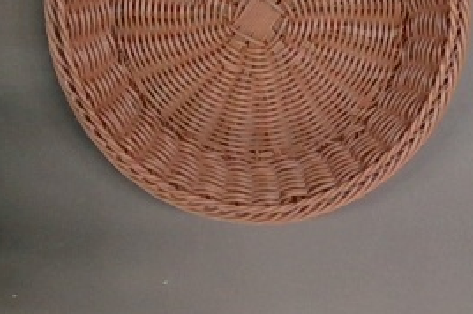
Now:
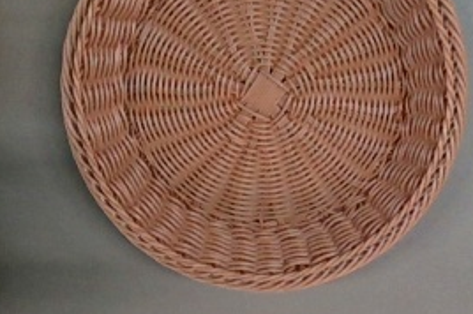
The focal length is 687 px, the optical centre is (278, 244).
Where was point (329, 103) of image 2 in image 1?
[326, 26]
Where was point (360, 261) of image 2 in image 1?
[359, 192]
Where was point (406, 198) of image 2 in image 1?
[406, 126]
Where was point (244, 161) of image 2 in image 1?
[238, 89]
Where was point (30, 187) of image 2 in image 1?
[18, 119]
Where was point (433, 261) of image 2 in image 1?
[434, 193]
